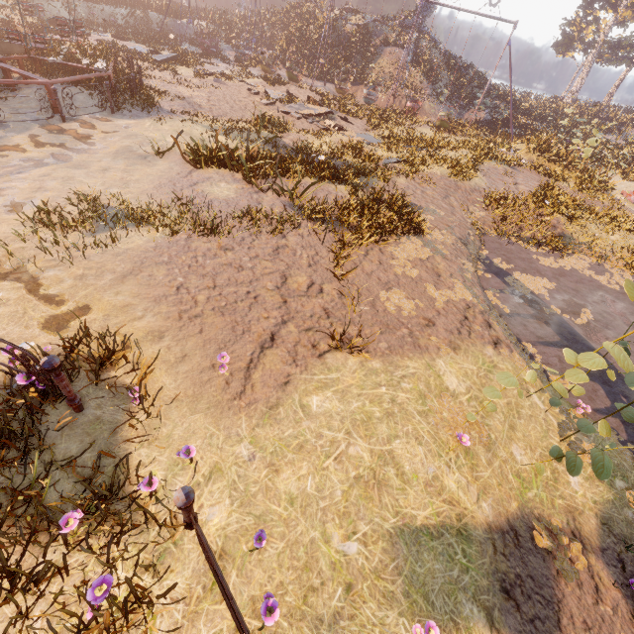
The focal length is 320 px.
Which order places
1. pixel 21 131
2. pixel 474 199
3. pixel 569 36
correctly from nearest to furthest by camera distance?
1. pixel 21 131
2. pixel 474 199
3. pixel 569 36

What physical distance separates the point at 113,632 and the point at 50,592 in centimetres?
60

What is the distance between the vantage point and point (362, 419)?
175 inches

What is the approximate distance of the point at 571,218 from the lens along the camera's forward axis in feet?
40.3

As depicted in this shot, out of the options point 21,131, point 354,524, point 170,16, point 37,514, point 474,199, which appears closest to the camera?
point 37,514

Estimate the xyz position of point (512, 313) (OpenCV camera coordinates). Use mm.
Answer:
(4952, -88, 8023)

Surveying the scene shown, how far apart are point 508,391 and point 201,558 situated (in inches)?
210

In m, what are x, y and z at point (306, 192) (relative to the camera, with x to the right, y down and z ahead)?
(-0.32, -3.77, 9.60)

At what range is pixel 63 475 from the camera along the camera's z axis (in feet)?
10.9

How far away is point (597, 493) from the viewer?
15.6 feet

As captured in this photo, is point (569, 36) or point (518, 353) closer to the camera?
point (518, 353)

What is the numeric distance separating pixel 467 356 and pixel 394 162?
10.6m

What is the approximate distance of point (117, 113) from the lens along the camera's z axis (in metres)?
11.6

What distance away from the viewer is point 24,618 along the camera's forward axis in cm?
248

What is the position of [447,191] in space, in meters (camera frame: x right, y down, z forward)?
(5.07, -4.87, 12.33)

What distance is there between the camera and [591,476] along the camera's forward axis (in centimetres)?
495

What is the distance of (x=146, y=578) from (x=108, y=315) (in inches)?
141

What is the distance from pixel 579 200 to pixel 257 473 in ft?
55.6

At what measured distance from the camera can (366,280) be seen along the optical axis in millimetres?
6902

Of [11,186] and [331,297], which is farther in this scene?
[11,186]

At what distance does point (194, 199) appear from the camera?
795 centimetres

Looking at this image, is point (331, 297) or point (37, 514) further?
point (331, 297)

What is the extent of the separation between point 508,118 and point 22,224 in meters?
38.6
